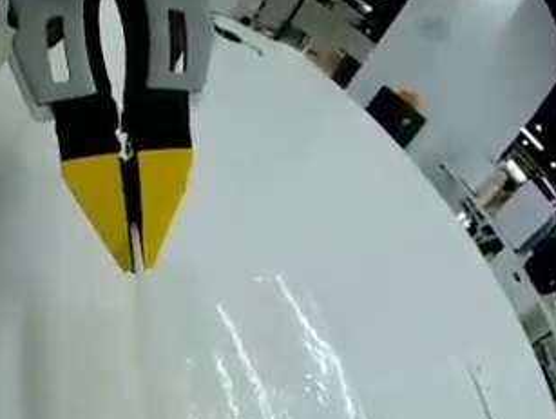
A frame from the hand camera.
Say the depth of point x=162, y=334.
19.8 cm
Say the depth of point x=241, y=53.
94.9 cm
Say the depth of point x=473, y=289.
71.6 cm
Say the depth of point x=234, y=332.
23.3 cm
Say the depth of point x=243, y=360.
22.1 cm
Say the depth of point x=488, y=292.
80.8 cm
